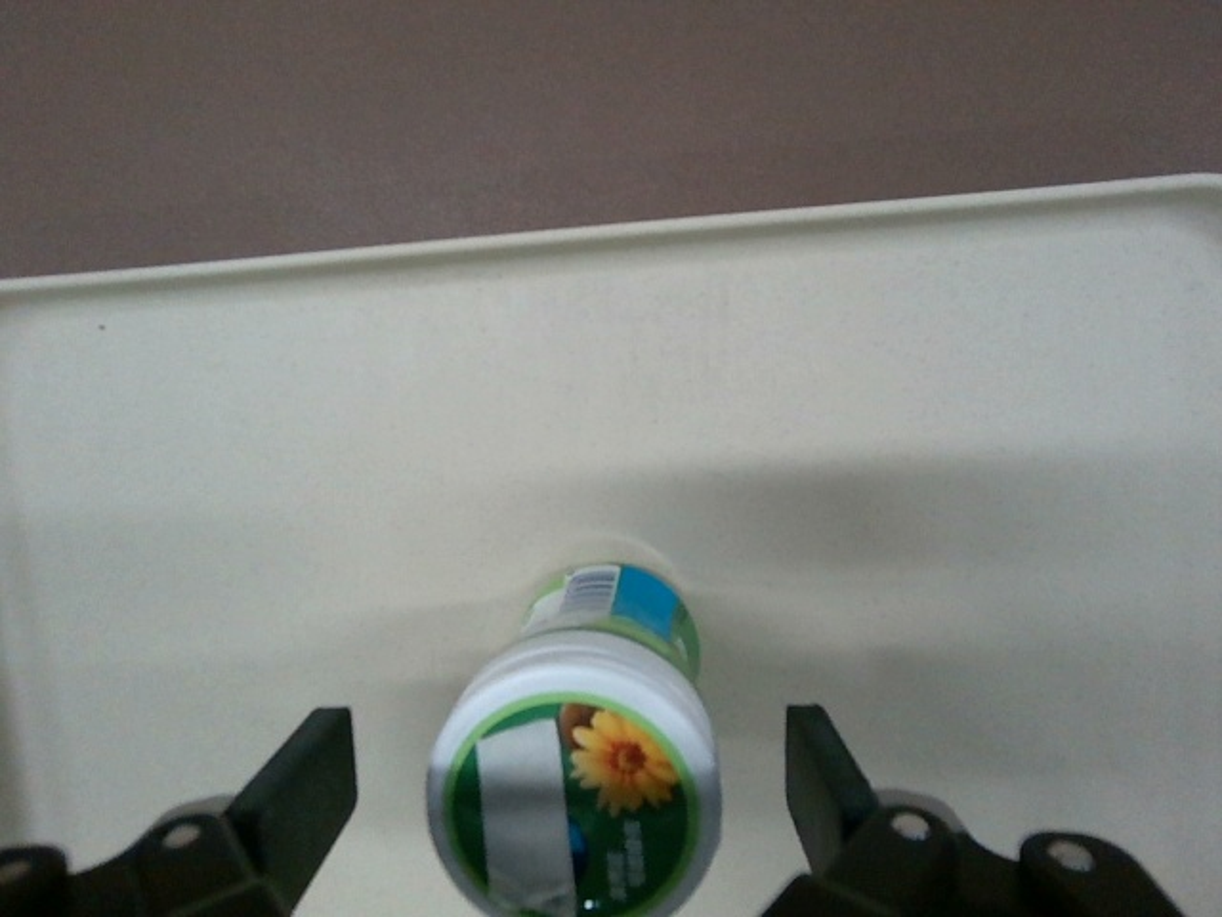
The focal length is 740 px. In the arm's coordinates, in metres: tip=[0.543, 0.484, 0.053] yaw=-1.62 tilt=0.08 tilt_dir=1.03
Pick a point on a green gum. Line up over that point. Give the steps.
Green gum: at (575, 776)
Spot straight below the gripper: (573, 712)
Error right in the picture ≈ 0.004 m
Error up in the picture ≈ -0.002 m
Picture right, in the arm's axes = (cos(yaw), sin(yaw)) = (cos(-1.62), sin(-1.62)) = (-0.049, -0.999)
Picture up, in the arm's axes = (-sin(yaw), cos(yaw)) = (0.999, -0.049)
Move = error right × picture right + error up × picture up = 0.004 × (-0.049, -0.999) + (-0.002) × (0.999, -0.049) = (-0.002, -0.004) m
New position = tip + move = (0.543, 0.484) + (-0.002, -0.004) = (0.541, 0.480) m
Length of the move = √((-0.002)² + (-0.004)²) = 0.004 m
Lined up before the move (within 0.02 m)? 0.004 < 0.02, so yes
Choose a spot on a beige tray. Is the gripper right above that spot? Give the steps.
Beige tray: at (571, 381)
Spot straight below the gripper: (573, 712)
Error right in the picture ≈ -0.006 m
Error up in the picture ≈ 0.071 m
Picture right, in the arm's axes = (cos(yaw), sin(yaw)) = (cos(-1.62), sin(-1.62)) = (-0.049, -0.999)
Picture up, in the arm's axes = (-sin(yaw), cos(yaw)) = (0.999, -0.049)
Move = error right × picture right + error up × picture up = -0.006 × (-0.049, -0.999) + 0.071 × (0.999, -0.049) = (0.071, 0.003) m
New position = tip + move = (0.543, 0.484) + (0.071, 0.003) = (0.614, 0.487) m
Length of the move = √(0.071² + 0.003²) = 0.071 m
Lined up (within 0.02 m)? 0.071 ≥ 0.02, so no
